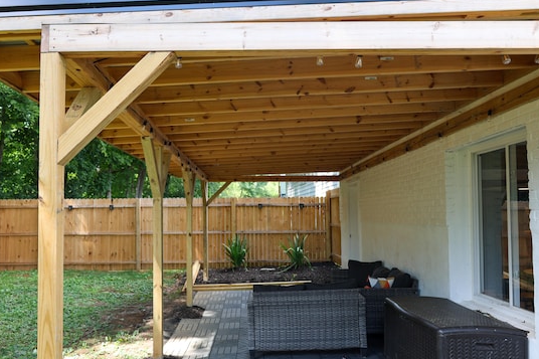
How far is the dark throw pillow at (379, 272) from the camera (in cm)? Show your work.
Edges: (370, 274), (388, 274)
Physical size ~ 26.0 cm
Size in pixels = 388 - 370 = 18 px
Focal length ~ 420 px
Distance = focal length * physical size / size in pixels = 420 * 26.0 / 18 = 606.7 cm
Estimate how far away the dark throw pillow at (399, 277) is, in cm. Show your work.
Edges: (389, 277), (411, 277)
Physical size ~ 25.5 cm
Size in pixels = 411 - 389 = 22 px
Distance = focal length * physical size / size in pixels = 420 * 25.5 / 22 = 486.8 cm
